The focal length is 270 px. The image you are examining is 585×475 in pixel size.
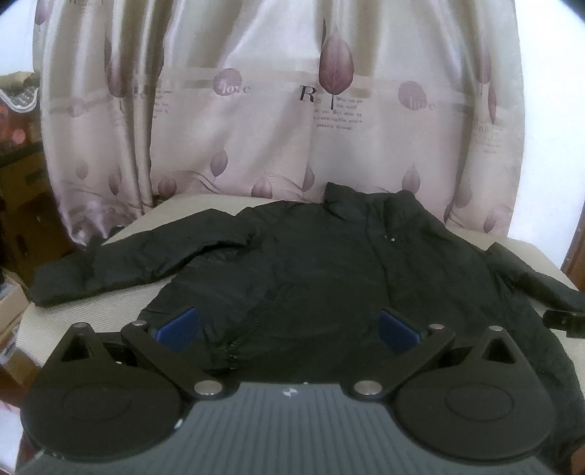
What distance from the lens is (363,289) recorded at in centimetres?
37.7

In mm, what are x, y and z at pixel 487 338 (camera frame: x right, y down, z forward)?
(72, 33, 76)

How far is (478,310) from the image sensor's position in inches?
13.27

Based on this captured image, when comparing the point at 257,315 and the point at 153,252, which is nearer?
the point at 257,315

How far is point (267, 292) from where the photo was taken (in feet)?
1.140

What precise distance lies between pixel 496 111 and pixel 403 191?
366 millimetres

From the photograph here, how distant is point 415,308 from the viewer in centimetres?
34.5

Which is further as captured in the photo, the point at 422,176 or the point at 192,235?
the point at 422,176

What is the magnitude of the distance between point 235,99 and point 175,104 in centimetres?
15.4

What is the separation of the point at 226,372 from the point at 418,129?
0.670m

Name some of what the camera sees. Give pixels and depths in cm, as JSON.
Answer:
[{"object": "beige table", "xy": [60, 319], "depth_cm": 27.3}, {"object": "black jacket", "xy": [311, 263], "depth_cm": 43.0}, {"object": "pink curtain", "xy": [274, 110], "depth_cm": 62.2}]

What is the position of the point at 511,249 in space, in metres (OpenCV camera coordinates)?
(0.658, 0.010, 0.605)

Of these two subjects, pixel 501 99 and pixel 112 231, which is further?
pixel 112 231

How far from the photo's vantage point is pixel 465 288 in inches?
15.07

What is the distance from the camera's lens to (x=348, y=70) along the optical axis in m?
0.493

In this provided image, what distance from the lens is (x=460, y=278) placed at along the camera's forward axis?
0.405m

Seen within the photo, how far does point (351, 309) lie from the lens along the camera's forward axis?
336mm

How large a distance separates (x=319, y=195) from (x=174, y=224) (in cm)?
37.4
